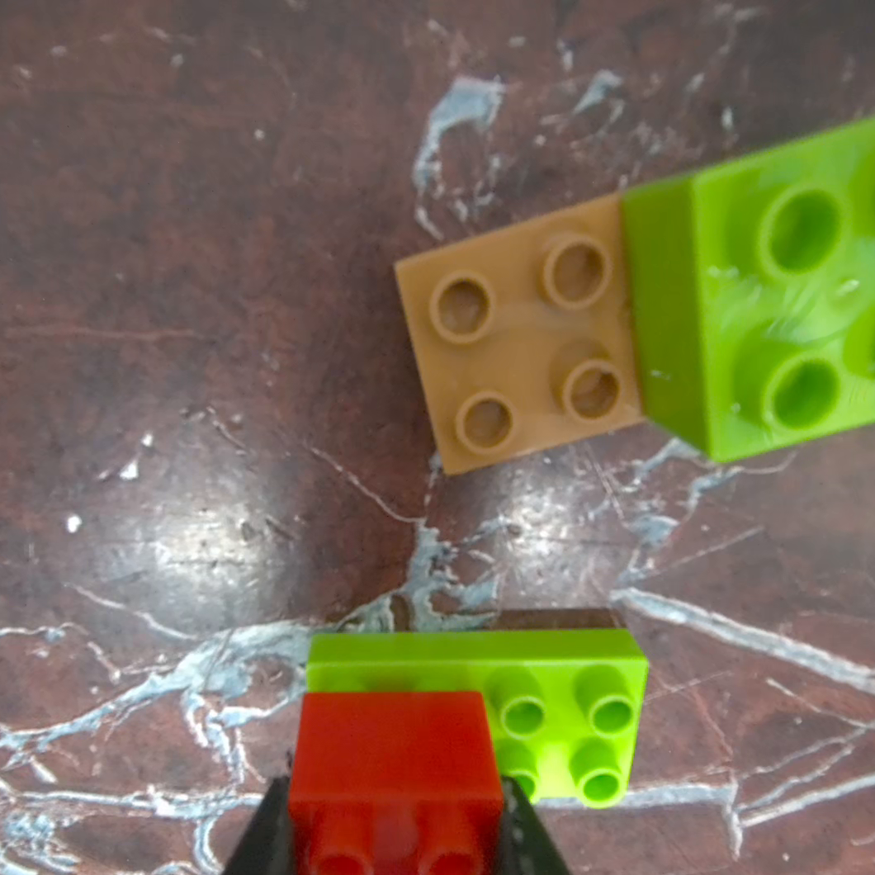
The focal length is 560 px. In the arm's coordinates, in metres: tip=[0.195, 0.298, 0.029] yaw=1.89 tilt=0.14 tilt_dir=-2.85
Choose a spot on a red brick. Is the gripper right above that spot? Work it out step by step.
Red brick: pixel (394, 742)
Spot straight below the gripper: (393, 803)
Offset right in the picture ~ 0.000 m
Offset up in the picture ~ 0.015 m
Picture right, in the arm's axes = (cos(yaw), sin(yaw)) = (cos(1.89), sin(1.89)) = (-0.314, 0.949)
Picture up, in the arm's axes = (-sin(yaw), cos(yaw)) = (-0.949, -0.314)
Move = offset right * picture right + offset up * picture up = 0.000 * (-0.314, 0.949) + 0.015 * (-0.949, -0.314) = (-0.014, -0.005) m
Target = tip + move = (0.195, 0.298) + (-0.014, -0.005) = (0.181, 0.293) m
Length of the move = sqrt((-0.014)**2 + (-0.005)**2) = 0.015 m
Lined up (within 0.02 m)? 0.015 < 0.02, so yes
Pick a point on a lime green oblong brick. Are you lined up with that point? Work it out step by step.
Lime green oblong brick: pixel (571, 719)
Spot straight below the gripper: (393, 803)
Offset right in the picture ~ 0.034 m
Offset up in the picture ~ 0.006 m
Picture right, in the arm's axes = (cos(yaw), sin(yaw)) = (cos(1.89), sin(1.89)) = (-0.314, 0.949)
Picture up, in the arm's axes = (-sin(yaw), cos(yaw)) = (-0.949, -0.314)
Move = offset right * picture right + offset up * picture up = 0.034 * (-0.314, 0.949) + 0.006 * (-0.949, -0.314) = (-0.016, 0.030) m
Target = tip + move = (0.195, 0.298) + (-0.016, 0.030) = (0.179, 0.328) m
Length of the move = sqrt((-0.016)**2 + 0.030**2) = 0.034 m
Lined up (within 0.02 m)? 0.034 >= 0.02, so no
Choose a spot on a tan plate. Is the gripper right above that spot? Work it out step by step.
Tan plate: pixel (521, 343)
Spot straight below the gripper: (393, 803)
Offset right in the picture ~ 0.018 m
Offset up in the picture ~ 0.071 m
Picture right, in the arm's axes = (cos(yaw), sin(yaw)) = (cos(1.89), sin(1.89)) = (-0.314, 0.949)
Picture up, in the arm's axes = (-sin(yaw), cos(yaw)) = (-0.949, -0.314)
Move = offset right * picture right + offset up * picture up = 0.018 * (-0.314, 0.949) + 0.071 * (-0.949, -0.314) = (-0.073, -0.005) m
Target = tip + move = (0.195, 0.298) + (-0.073, -0.005) = (0.122, 0.293) m
Length of the move = sqrt((-0.073)**2 + (-0.005)**2) = 0.073 m
Lined up (within 0.02 m)? 0.073 >= 0.02, so no
